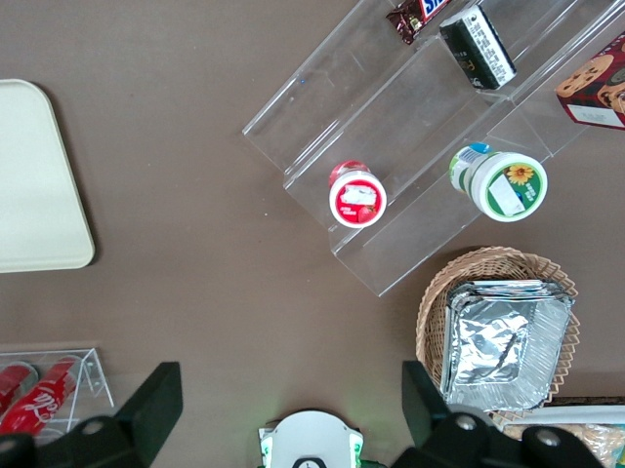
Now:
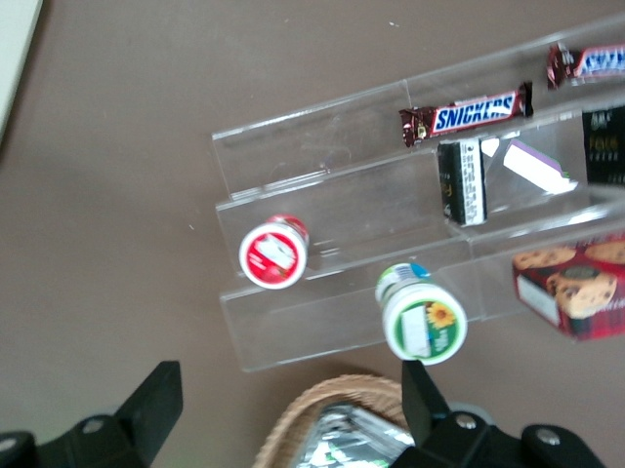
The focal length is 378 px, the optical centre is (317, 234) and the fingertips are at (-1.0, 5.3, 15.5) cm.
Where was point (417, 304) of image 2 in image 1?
[497, 175]
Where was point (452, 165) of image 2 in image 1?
[464, 42]
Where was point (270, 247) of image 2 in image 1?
[353, 194]
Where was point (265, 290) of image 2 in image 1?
[363, 229]
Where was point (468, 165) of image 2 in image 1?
[478, 34]
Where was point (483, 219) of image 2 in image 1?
[513, 72]
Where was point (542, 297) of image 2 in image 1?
[599, 111]
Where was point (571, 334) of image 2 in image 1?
out of view
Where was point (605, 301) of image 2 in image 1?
out of view
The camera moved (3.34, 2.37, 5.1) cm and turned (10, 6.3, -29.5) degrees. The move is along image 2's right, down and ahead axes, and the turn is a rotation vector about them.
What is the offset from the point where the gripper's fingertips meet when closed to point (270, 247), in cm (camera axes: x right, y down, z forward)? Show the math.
Same point in image 1: (353, 194)
Lens distortion: small
Corrected for the turn = (353, 194) rotated by (-10, -6.3, 29.5) degrees = (311, 270)
Shift in x = 311 − 270 = 41 px
Pixels from centre = 311 − 317 = -6 px
Depth = (focal length × move right − pixels from centre × move ahead) ÷ shift = (378 × 3.34 − (-6) × 5.1) ÷ 41 = (1262.52 − (-30.6)) ÷ 41 = 1293.12 ÷ 41 = 31.5 cm
Right of the camera = (x − centre x) × depth ÷ focal length = (270 − 317) × 31.5 ÷ 378 = -3.9 cm
Down from the camera = (y − centre y) × depth ÷ focal length = (247 − 234) × 31.5 ÷ 378 = 1.1 cm
From the fingertips = (right, down, depth) − fingertips = (-3.9, 1.1, 31.5) − (-1.0, 5.3, 15.5) = (-2.9, -4.2, 16.0) cm
Is that point where the fingertips would close? no
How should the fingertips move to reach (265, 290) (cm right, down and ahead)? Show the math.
Same point in image 1: (363, 229)
Lens distortion: small
Corrected for the turn = (363, 229) rotated by (-10, -6.3, 29.5) degrees = (303, 306)
Shift in x = 303 − 265 = 38 px
Pixels from centre = 303 − 317 = -14 px
Depth = (focal length × move right − pixels from centre × move ahead) ÷ shift = (378 × 3.34 − (-14) × 5.1) ÷ 38 = (1262.52 − (-71.4)) ÷ 38 = 1333.92 ÷ 38 = 35.1 cm
Right of the camera = (x − centre x) × depth ÷ focal length = (265 − 317) × 35.1 ÷ 378 = -4.8 cm
Down from the camera = (y − centre y) × depth ÷ focal length = (290 − 234) × 35.1 ÷ 378 = 5.2 cm
From the fingertips = (right, down, depth) − fingertips = (-4.8, 5.2, 35.1) − (-1.0, 5.3, 15.5) = (-3.8, -0.1, 19.6) cm
Is that point where the fingertips would close? no
